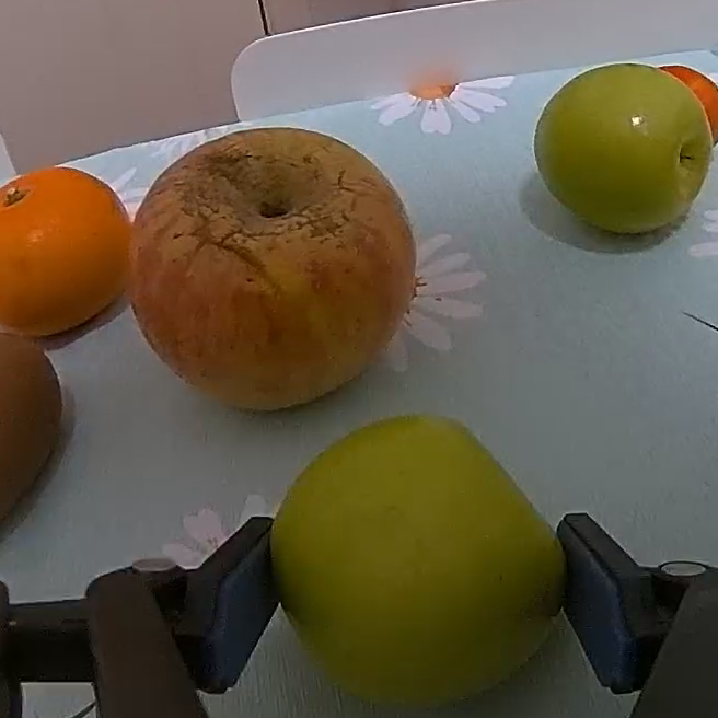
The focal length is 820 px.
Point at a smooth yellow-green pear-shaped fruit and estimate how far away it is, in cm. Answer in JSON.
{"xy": [417, 559], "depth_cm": 12.0}
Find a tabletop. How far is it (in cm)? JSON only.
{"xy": [595, 360], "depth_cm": 22.0}
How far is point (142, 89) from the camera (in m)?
1.18
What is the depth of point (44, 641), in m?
0.09
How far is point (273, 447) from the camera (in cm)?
20.8
